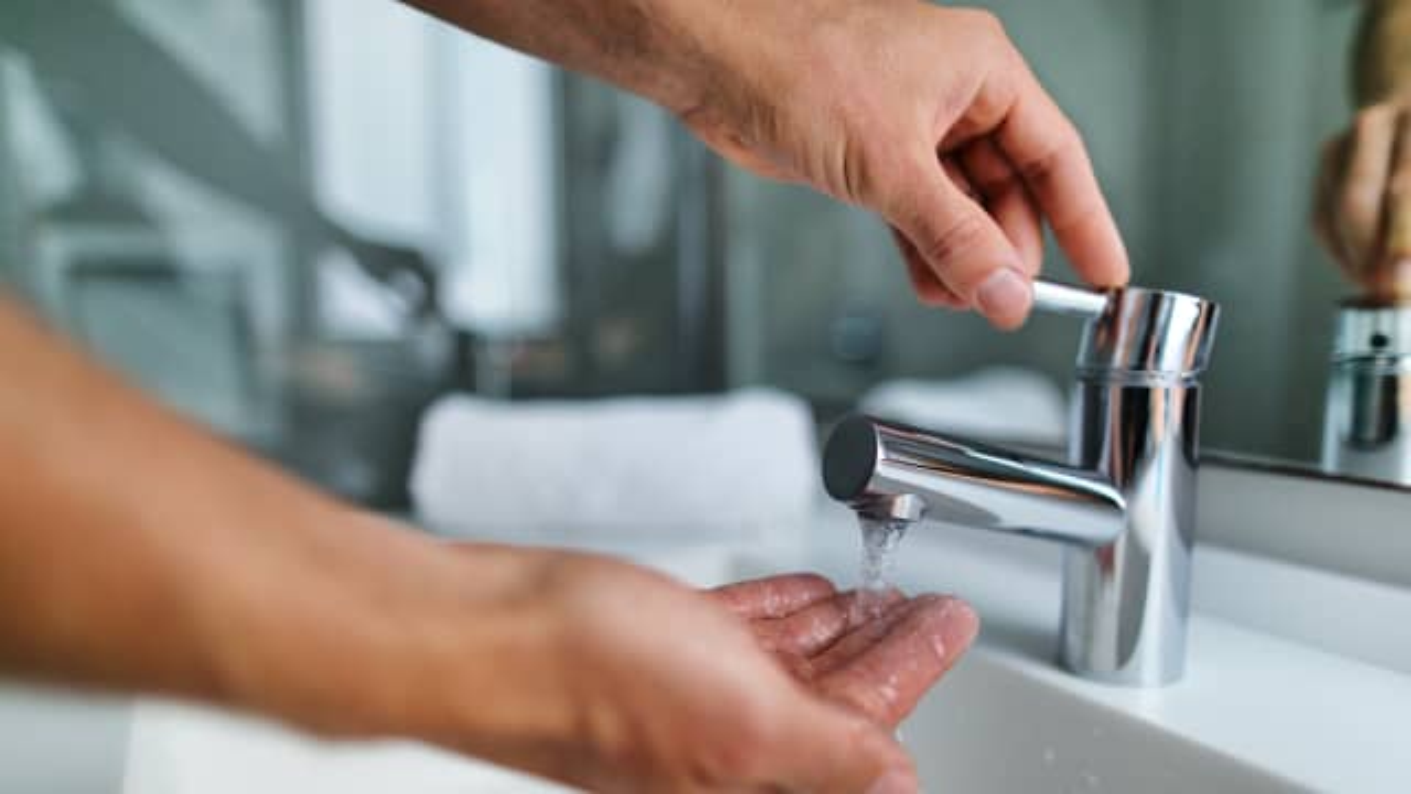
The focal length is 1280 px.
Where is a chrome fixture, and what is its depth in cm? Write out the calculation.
Location: (1079, 495)
Edge pixels: (832, 495), (1198, 451)
Span in the image = √((1198 - 832)² + (495 - 451)²) = 369 px
True span ≈ 13.5 cm
Distance from the camera = focal length × true span / span in the image = 1280 × 13.5 / 369 = 46.8 cm
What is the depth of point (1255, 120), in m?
0.59
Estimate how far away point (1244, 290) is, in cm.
59.4
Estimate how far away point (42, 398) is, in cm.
28.1
